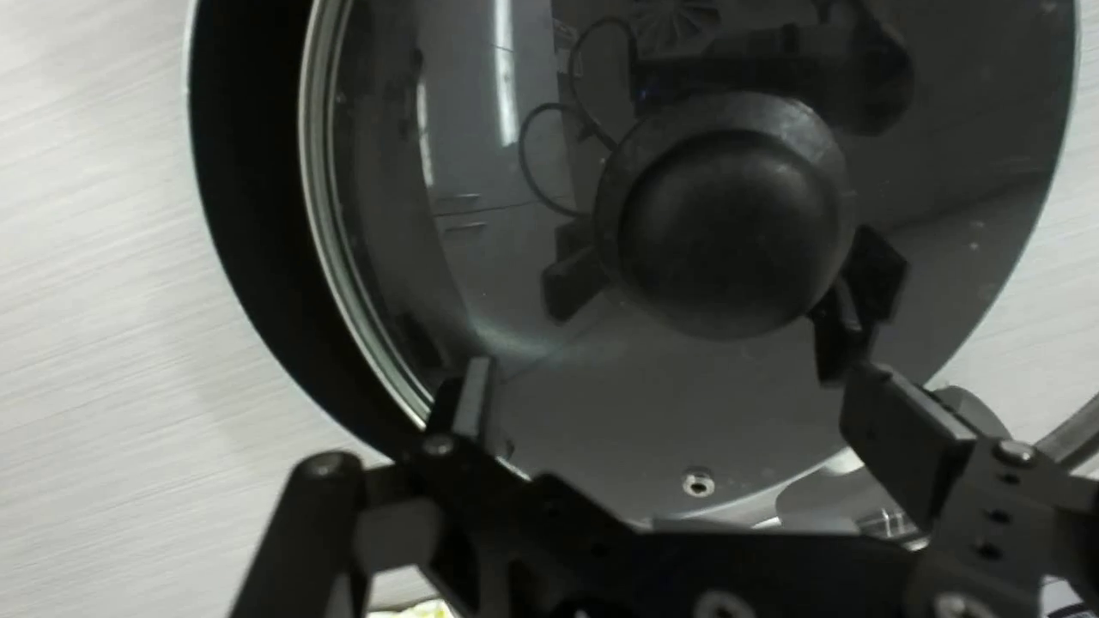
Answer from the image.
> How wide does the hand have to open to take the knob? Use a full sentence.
Measured across, the knob comes to 5.4 centimeters.
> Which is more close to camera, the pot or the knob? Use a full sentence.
When the pot and the knob are compared by distance to the camera, the closer is the knob.
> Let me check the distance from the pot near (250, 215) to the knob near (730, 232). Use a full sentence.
Taking depth into account, the pot and the knob are 13.8 centimeters apart.
